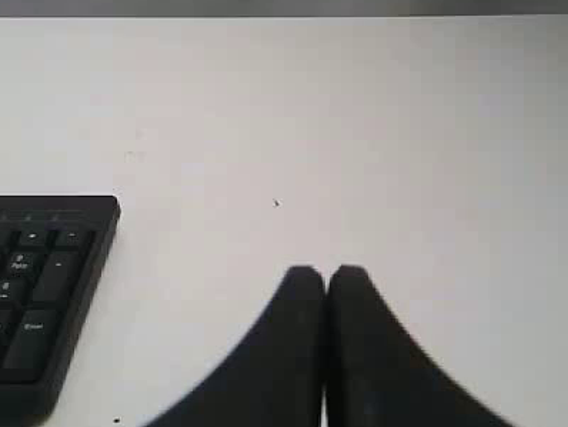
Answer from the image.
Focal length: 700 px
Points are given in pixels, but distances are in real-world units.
The direct distance between the point at (420, 260) and the point at (236, 134) works out to 174 millimeters.
The point at (420, 260) lies at roughly 389 millimeters from the camera.
The estimated depth of the point at (39, 322) from the camera is 332 millimeters.
Measured from the camera, the farther of the point at (478, 273) and the point at (236, 134) is the point at (236, 134).
